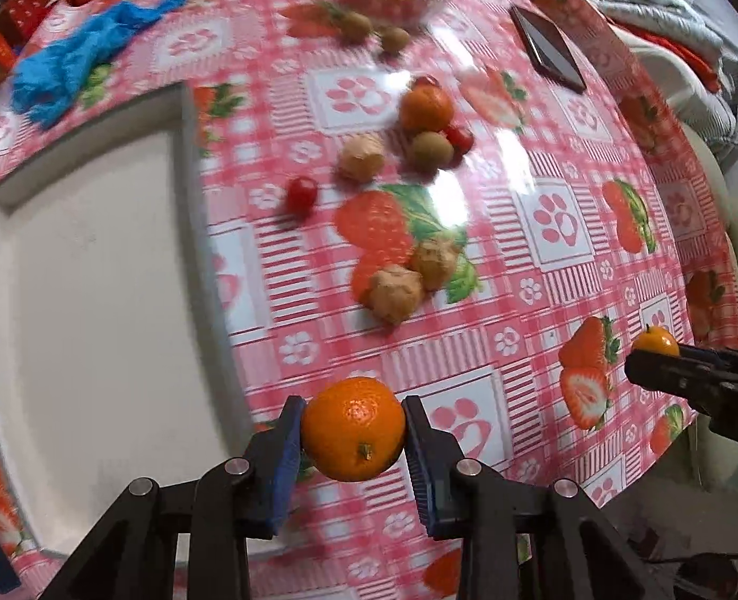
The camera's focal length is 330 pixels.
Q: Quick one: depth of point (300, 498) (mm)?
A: 152 mm.
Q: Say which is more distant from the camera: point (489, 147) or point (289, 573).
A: Point (489, 147).
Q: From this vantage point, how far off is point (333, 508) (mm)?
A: 153 mm.
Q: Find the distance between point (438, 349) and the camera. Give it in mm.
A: 175 mm.
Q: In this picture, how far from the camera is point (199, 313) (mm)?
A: 156 mm.
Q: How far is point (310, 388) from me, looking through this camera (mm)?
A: 162 mm.
